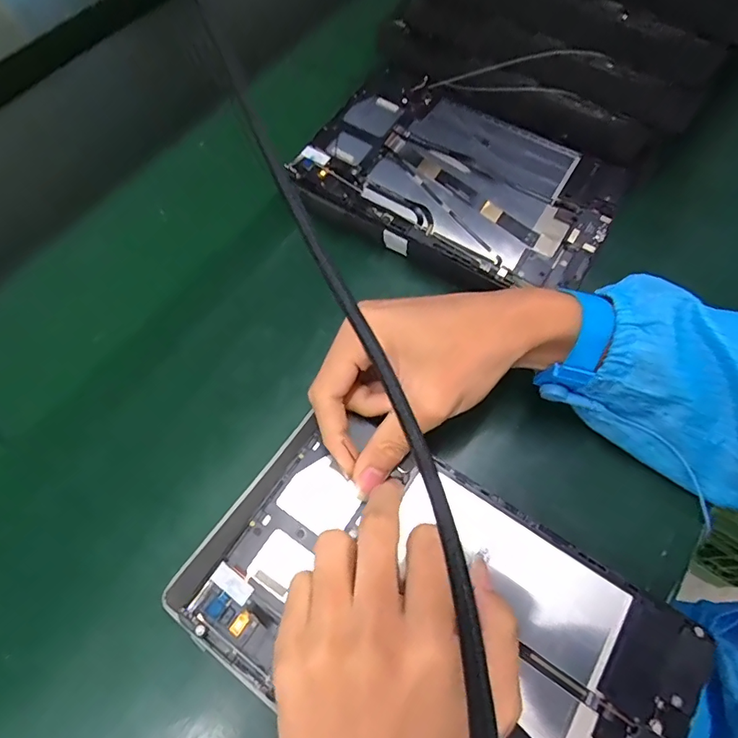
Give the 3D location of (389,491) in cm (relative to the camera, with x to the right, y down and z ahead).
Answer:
(1.1, 6.3, 24.5)

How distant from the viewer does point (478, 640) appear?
109 millimetres

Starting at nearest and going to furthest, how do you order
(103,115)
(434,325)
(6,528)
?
(434,325) → (6,528) → (103,115)

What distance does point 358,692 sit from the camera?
7.33 inches

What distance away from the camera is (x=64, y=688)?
26.4 centimetres

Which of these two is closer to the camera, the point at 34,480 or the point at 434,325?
the point at 434,325

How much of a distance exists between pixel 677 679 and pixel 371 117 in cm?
43.1

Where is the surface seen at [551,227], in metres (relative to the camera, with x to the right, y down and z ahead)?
(0.138, -0.106, 0.355)

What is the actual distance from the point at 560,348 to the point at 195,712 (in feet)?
0.939

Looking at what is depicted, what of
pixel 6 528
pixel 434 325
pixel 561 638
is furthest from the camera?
pixel 561 638

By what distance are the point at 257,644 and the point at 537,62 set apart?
43.9 cm

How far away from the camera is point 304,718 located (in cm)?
19.5

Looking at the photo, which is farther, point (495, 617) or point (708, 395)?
point (708, 395)

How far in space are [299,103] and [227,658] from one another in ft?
1.734

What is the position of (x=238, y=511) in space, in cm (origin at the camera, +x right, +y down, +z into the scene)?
(-7.6, 8.4, 27.6)

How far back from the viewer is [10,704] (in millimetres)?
261

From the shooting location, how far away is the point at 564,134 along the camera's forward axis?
0.396 metres

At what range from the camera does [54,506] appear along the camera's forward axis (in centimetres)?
31.2

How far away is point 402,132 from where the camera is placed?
1.281 ft

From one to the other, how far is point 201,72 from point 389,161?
20.82 inches

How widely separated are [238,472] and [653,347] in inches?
10.19

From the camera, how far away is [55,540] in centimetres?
30.2
